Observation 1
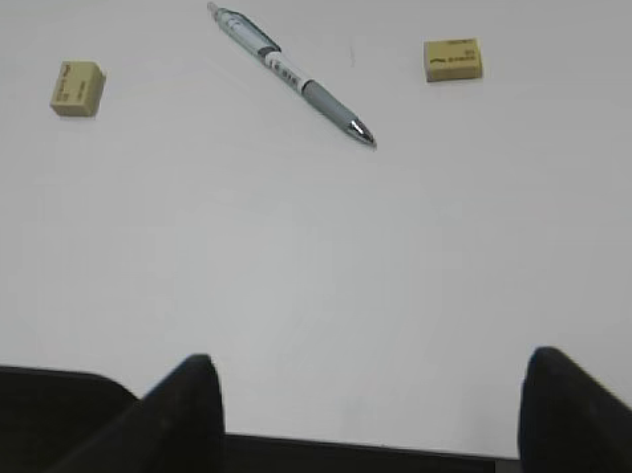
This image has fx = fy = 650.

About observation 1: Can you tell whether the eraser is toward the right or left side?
left
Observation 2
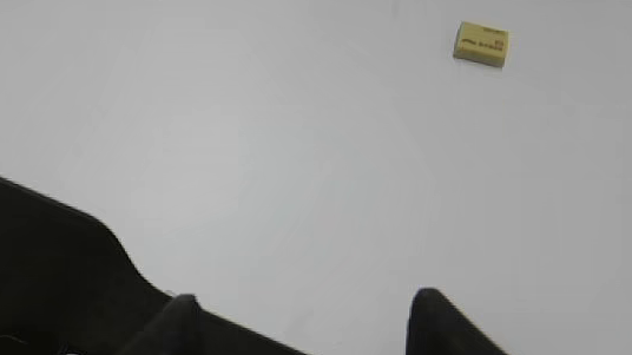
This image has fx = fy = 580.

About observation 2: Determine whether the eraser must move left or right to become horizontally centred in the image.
left
